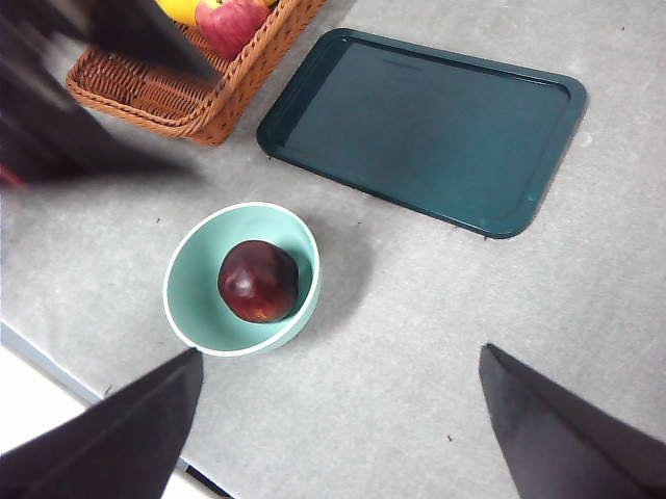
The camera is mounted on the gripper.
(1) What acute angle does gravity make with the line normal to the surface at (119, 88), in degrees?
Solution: 60
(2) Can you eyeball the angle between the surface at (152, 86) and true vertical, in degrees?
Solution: 86
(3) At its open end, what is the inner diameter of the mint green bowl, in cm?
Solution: 11.6
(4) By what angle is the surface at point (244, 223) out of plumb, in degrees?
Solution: 20
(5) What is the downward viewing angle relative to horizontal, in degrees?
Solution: 61
